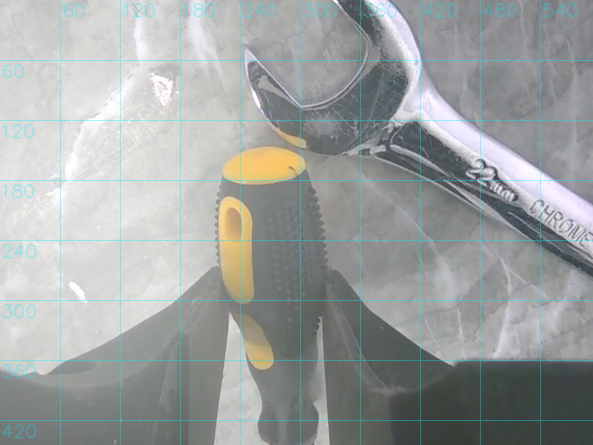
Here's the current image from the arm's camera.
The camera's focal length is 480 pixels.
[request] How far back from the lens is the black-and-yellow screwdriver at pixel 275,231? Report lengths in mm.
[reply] 120 millimetres
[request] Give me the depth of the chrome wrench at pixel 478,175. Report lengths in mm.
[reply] 133 millimetres
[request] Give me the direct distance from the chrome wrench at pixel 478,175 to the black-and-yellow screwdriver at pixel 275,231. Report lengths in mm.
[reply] 59 millimetres
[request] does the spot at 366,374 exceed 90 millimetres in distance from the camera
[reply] no
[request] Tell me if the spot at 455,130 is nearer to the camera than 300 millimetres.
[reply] yes
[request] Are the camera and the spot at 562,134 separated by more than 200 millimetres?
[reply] no
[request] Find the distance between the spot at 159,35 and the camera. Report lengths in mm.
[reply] 124 millimetres
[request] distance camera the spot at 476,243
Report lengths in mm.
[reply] 148 millimetres
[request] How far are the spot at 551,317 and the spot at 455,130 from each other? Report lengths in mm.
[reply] 77 millimetres
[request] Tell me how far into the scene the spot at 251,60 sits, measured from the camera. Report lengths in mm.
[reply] 125 millimetres
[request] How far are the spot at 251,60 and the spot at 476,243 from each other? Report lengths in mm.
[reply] 86 millimetres
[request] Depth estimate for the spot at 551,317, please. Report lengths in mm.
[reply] 159 millimetres
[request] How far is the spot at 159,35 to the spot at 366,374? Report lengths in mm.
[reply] 101 millimetres
